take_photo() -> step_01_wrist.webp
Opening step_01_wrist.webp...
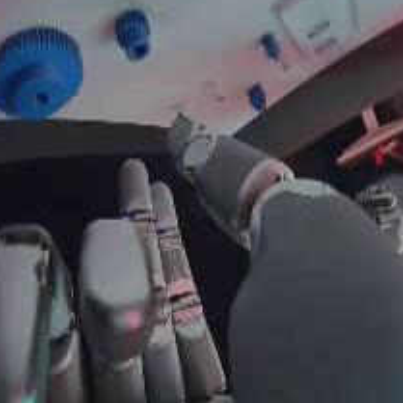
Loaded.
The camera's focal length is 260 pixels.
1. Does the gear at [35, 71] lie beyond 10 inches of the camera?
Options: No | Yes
No
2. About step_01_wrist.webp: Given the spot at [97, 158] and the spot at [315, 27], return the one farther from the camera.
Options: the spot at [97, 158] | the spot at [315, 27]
the spot at [97, 158]
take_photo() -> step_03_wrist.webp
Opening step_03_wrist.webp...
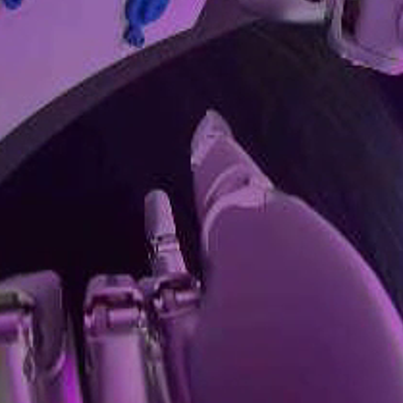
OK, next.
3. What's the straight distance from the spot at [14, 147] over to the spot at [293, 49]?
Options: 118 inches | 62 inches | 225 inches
62 inches
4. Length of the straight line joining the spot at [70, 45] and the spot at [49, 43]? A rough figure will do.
1 inch
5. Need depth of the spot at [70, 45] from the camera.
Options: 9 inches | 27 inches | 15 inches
9 inches
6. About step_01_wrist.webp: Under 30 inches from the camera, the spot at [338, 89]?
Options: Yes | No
Yes
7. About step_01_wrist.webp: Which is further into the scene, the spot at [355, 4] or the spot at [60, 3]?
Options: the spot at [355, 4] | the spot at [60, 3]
the spot at [355, 4]
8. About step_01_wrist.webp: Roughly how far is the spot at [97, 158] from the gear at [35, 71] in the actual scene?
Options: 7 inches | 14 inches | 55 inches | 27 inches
7 inches
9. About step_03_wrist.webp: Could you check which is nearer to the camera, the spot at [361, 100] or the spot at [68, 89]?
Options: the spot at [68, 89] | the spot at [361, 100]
the spot at [68, 89]
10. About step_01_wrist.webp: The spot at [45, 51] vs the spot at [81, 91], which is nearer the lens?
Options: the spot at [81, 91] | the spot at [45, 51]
the spot at [45, 51]
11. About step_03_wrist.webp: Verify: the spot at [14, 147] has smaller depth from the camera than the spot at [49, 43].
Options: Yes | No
No
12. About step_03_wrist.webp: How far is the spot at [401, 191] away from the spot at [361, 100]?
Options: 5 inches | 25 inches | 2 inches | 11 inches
25 inches
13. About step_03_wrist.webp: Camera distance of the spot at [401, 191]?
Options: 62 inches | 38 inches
62 inches
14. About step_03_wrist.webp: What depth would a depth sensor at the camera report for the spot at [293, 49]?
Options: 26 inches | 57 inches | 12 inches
57 inches
